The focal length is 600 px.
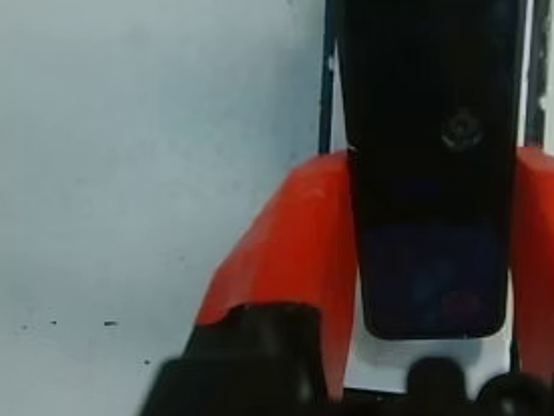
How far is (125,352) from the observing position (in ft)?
0.56

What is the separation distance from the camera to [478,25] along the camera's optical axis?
9.6cm

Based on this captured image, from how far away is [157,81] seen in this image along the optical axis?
0.17 m

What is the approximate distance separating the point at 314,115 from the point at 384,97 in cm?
4.8

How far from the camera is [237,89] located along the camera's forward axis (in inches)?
6.26

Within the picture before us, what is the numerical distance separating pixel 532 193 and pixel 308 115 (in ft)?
0.23

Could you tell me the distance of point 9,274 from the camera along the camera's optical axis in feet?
0.60

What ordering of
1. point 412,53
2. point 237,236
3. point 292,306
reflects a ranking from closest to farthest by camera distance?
point 292,306, point 412,53, point 237,236

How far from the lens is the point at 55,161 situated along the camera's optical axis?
176 mm

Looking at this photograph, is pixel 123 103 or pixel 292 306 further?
pixel 123 103

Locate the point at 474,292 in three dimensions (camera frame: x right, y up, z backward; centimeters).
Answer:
(4.1, -1.8, -12.0)

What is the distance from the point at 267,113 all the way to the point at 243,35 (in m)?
0.02

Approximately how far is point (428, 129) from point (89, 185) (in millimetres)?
100

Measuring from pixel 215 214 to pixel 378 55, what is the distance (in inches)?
2.89

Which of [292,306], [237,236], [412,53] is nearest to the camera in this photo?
[292,306]

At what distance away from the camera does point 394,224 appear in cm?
11.7

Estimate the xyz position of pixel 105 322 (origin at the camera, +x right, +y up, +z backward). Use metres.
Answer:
(-0.044, -0.030, -0.173)

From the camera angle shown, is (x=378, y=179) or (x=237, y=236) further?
(x=237, y=236)

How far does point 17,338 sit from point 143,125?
6.7cm

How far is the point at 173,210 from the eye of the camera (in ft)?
0.54

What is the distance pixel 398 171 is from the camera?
0.11m

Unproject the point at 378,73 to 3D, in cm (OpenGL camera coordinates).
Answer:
(1.7, 2.4, -10.4)
